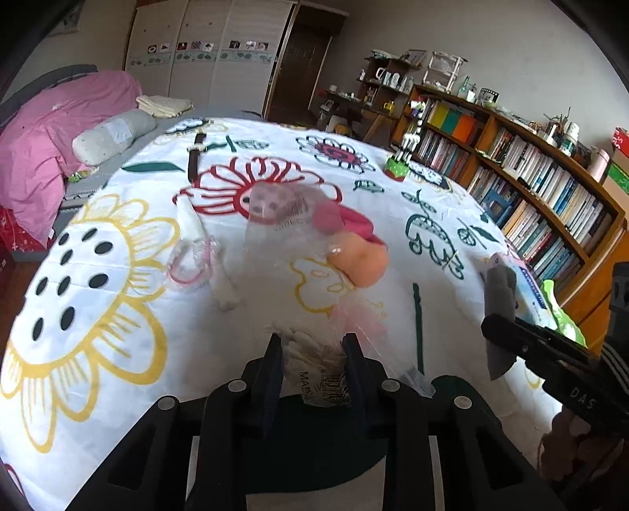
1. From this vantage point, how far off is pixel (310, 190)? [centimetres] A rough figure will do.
Roughly 24cm.
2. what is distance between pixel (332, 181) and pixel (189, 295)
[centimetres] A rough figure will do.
Roughly 25cm.
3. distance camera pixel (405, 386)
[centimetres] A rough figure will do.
Roughly 8cm.
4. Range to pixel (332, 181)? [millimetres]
Roughly 324mm.
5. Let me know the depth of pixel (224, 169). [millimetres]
Roughly 276mm.
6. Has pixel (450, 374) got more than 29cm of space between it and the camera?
No.
